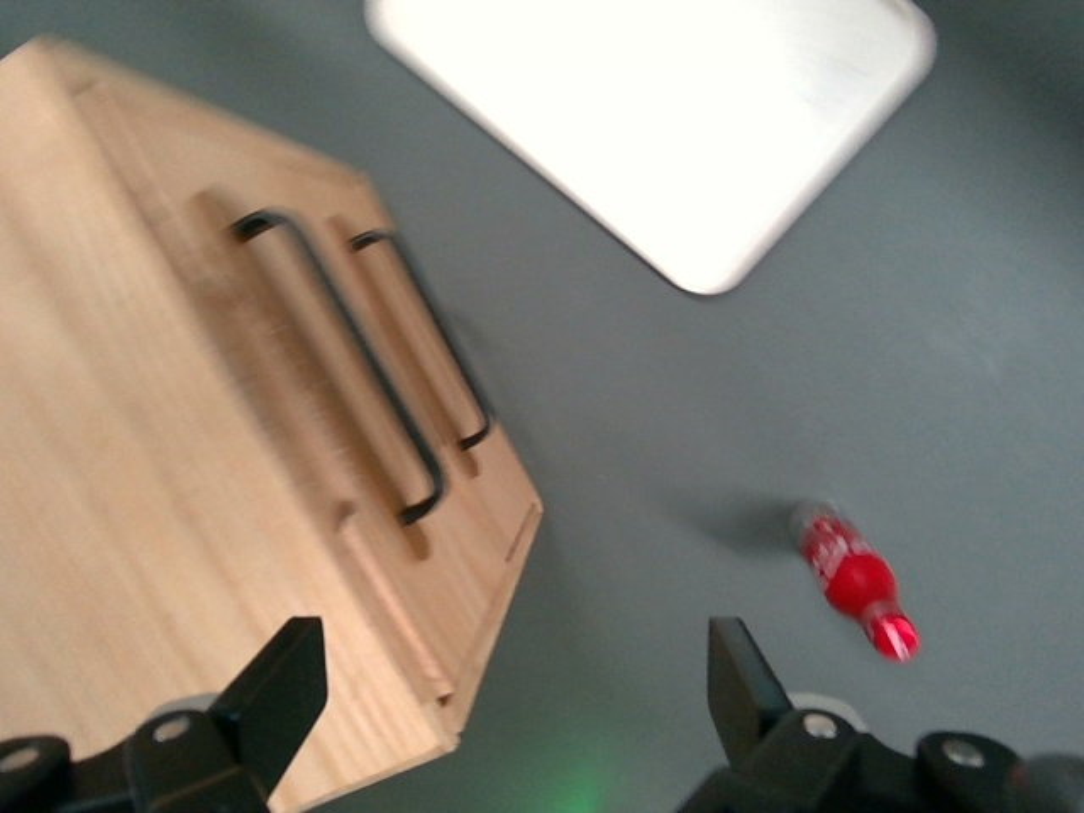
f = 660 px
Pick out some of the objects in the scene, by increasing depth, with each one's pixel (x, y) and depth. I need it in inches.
- wooden cabinet: [232, 407]; 10.4 in
- red bottle: [854, 580]; 18.6 in
- white rectangular tray: [695, 132]; 21.3 in

